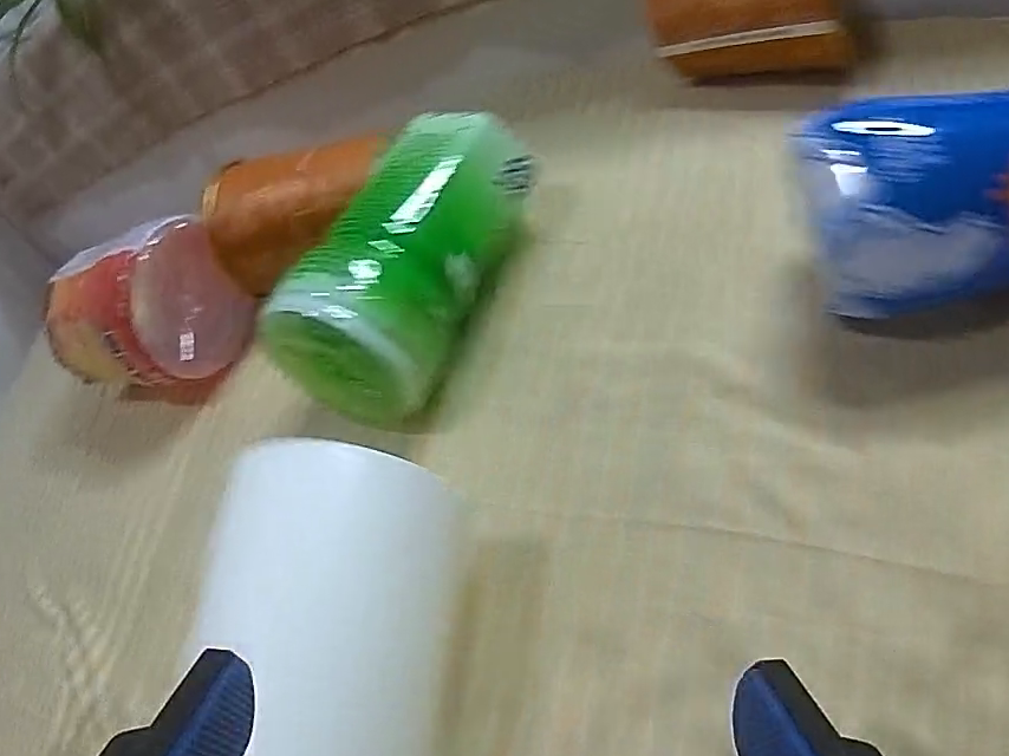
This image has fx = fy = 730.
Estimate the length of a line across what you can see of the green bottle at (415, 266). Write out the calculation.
True size ≈ 6.1 cm
Endpoints: (345, 209), (470, 311)
Size in the image = √((470 - 345)² + (311 - 209)²) = 161 px
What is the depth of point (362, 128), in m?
0.42
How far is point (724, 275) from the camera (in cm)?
24.3
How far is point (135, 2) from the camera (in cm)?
33.8
